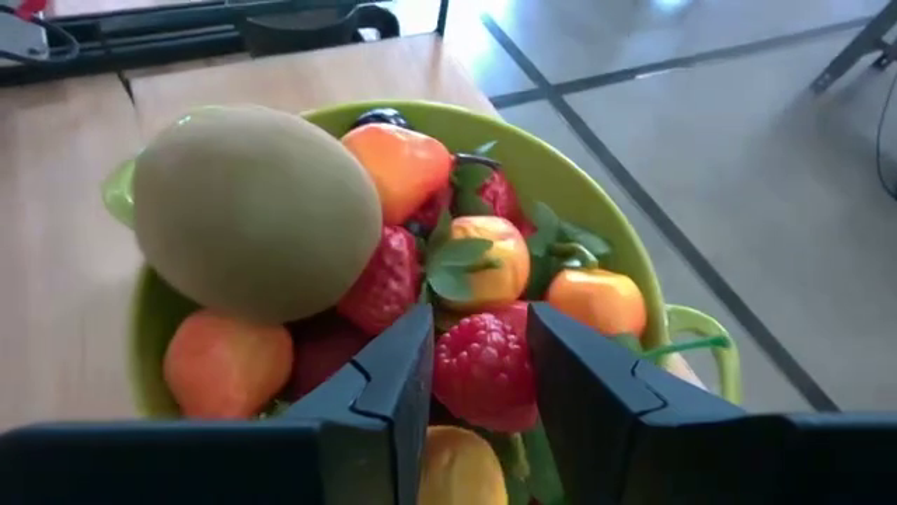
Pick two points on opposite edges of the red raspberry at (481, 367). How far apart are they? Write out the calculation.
True span ≈ 2.7 cm
Edges: (475, 314), (489, 429)
Apparent span = √((489 - 475)² + (429 - 314)²) = 116 px
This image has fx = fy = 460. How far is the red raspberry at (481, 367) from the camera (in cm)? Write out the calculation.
Depth = focal length × true span / apparent span = 460 × 2.7 / 116 = 10.7 cm
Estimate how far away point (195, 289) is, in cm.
10.5
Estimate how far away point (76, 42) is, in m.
0.45
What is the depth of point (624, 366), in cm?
7.2
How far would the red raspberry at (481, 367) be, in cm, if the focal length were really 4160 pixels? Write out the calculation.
Depth = focal length × true span / apparent span = 4160 × 2.7 / 116 = 96.8 cm
